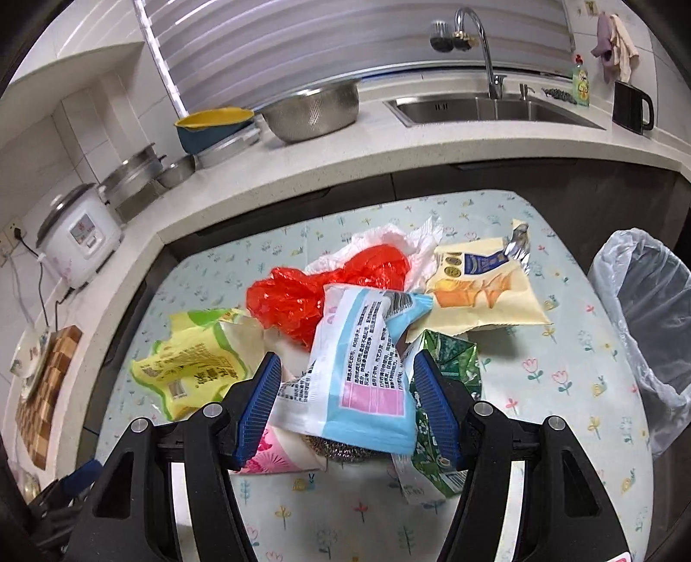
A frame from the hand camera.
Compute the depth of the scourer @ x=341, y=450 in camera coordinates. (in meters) 0.154 m from the camera.
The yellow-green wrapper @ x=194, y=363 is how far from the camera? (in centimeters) 20.7 cm or so.
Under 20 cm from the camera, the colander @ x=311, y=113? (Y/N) N
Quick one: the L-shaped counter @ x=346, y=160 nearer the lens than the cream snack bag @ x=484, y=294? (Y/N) N
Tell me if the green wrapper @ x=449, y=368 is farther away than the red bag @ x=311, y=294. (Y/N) N
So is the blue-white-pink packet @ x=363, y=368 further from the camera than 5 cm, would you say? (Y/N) Y
